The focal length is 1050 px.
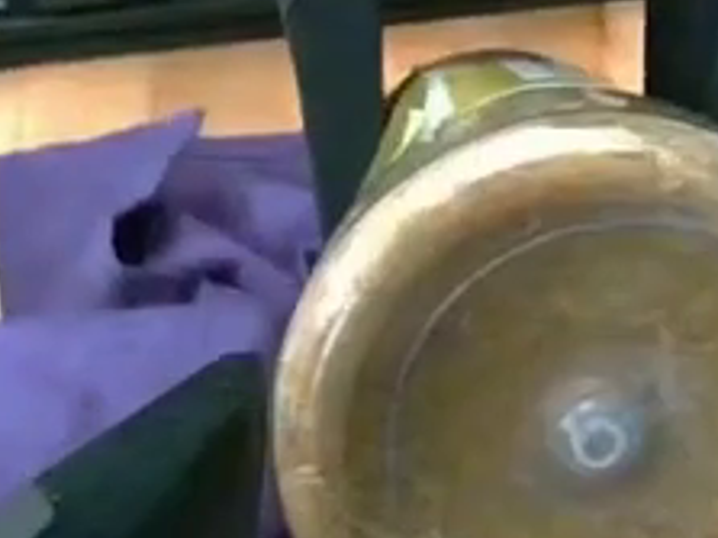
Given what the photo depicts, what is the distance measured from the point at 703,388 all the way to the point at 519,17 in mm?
366

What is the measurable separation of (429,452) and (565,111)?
2.5cm

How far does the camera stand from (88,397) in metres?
0.203

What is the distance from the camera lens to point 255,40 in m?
0.409

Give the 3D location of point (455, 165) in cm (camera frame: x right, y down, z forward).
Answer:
(0.6, -0.7, 6.7)

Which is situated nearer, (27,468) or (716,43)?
(716,43)

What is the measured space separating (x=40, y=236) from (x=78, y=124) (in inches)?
3.14

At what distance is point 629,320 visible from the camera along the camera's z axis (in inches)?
2.71

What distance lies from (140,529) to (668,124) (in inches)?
1.71

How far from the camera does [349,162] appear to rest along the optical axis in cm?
11.8

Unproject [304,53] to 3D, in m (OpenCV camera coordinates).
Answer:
(-0.006, -0.024, 0.116)

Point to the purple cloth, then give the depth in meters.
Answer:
[117,320], 0.216 meters

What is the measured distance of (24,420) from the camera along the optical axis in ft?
0.665

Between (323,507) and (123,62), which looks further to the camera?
(123,62)

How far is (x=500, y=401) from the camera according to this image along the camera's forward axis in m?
0.071

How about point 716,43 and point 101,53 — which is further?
point 101,53

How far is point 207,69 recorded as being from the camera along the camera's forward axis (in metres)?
0.398

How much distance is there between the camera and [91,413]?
0.199 m
